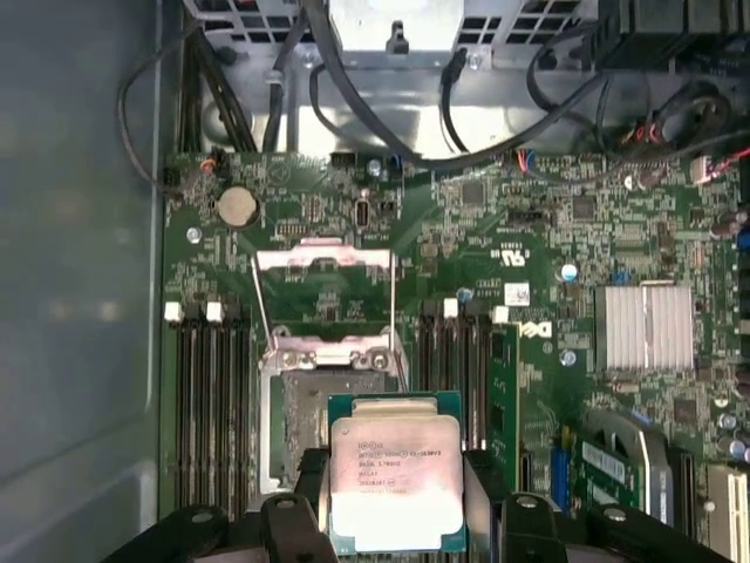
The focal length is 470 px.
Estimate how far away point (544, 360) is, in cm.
24.0
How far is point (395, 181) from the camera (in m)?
0.245
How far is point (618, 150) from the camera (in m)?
0.240
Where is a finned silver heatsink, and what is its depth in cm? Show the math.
Location: (645, 323)
Edge pixels: (597, 327), (691, 327)
Span in the image = 691 - 597 = 94 px
Real span ~ 4.7 cm
Distance from the camera = focal length * real span / span in the image = 470 * 4.7 / 94 = 23.5 cm
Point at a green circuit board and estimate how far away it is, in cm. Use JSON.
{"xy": [488, 235], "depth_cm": 24.3}
